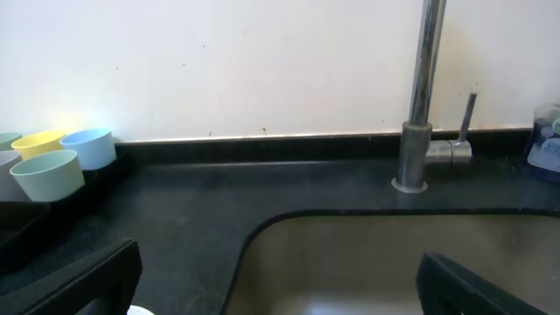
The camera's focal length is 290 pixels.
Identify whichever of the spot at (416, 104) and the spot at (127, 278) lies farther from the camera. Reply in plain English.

The spot at (416, 104) is the farther one.

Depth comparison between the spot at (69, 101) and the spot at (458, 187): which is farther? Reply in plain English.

My answer is the spot at (69, 101).

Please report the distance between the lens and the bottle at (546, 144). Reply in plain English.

It's about 396 millimeters away.

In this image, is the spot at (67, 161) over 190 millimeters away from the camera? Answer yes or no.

yes

